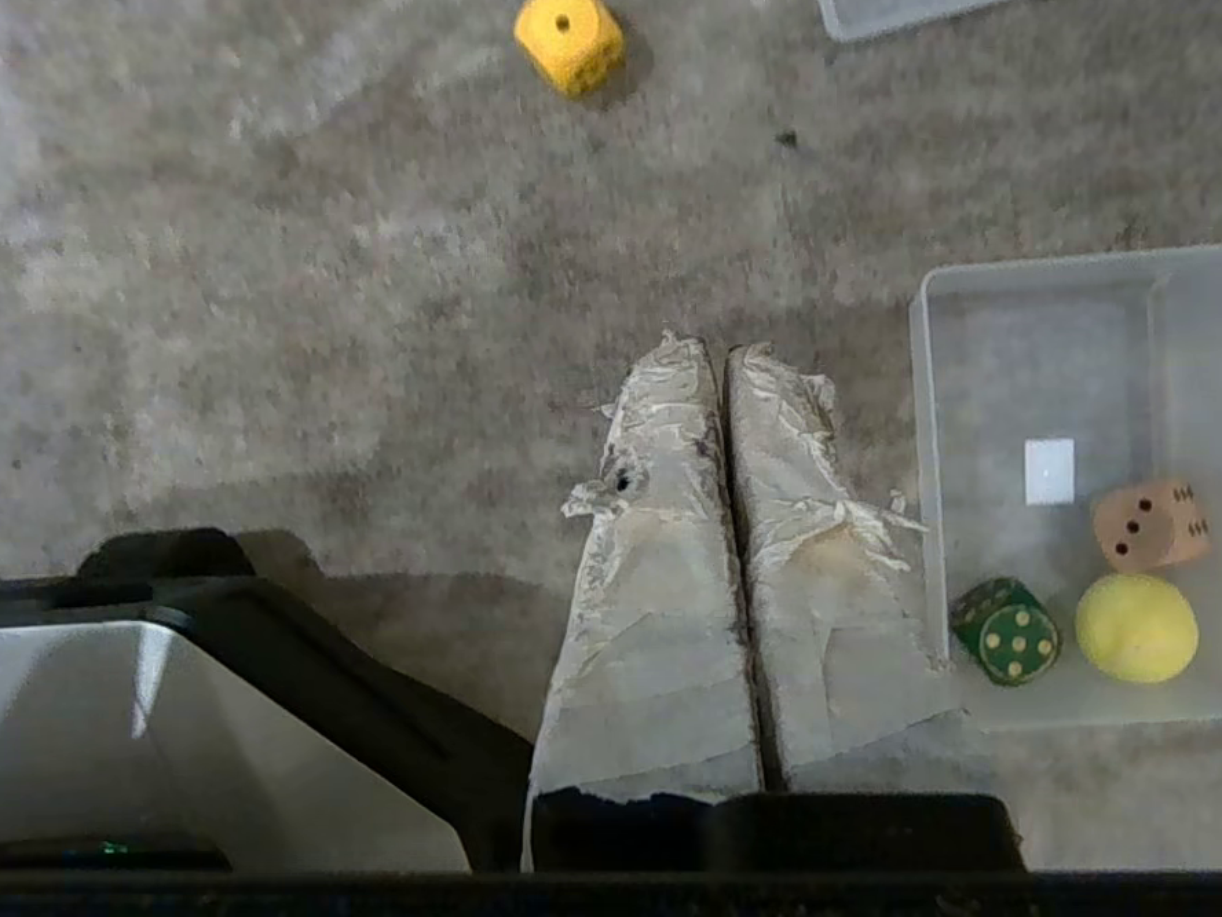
Operator: If you cut the photo in half but wanted to keep the tennis ball, which half would you keep, left or right?
[a] right
[b] left
Robot: [a] right
Operator: In a coordinate system for this image where y increases upward, would the yellow die at (566,30) get a lower y value than the green die at (1001,623)?
[a] no
[b] yes
Robot: [a] no
Operator: If a cursor that belongs on the yellow die at (566,30) sat on the tennis ball instead, which way would it be off, left or right?
[a] right
[b] left
Robot: [a] right
Operator: If the robot collected items in top-down order as shown in the photo, which of the yellow die at (566,30) or the tennis ball would be collected earlier?
[a] the yellow die
[b] the tennis ball
Robot: [a] the yellow die
Operator: From the camera's view, does putting your hand on the left side of the green die at (1001,623) and pushing move the green die at (1001,623) toward the yellow die at (566,30)?
[a] yes
[b] no
Robot: [b] no
Operator: Is the left half of the image free of the green die at (1001,623)?
[a] no
[b] yes
Robot: [b] yes
